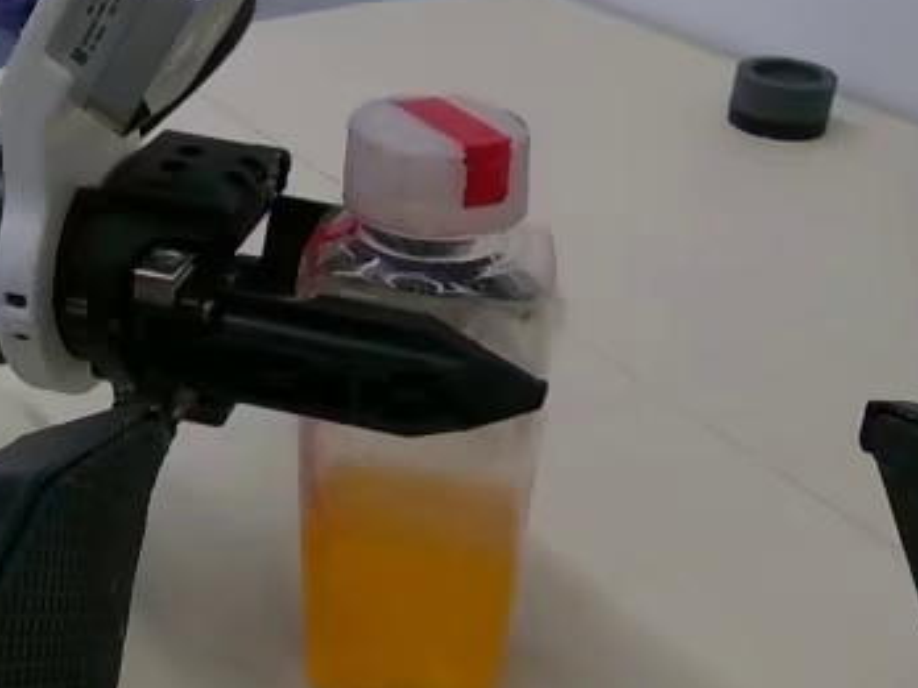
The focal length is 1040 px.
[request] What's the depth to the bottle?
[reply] I'd say 23.8 cm.
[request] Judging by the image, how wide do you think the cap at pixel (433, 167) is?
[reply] Probably around 3.6 cm.
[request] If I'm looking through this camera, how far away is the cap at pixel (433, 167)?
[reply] Somewhere near 19.9 cm.
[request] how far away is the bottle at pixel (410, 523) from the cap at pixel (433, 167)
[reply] Around 8.4 cm, point to point.
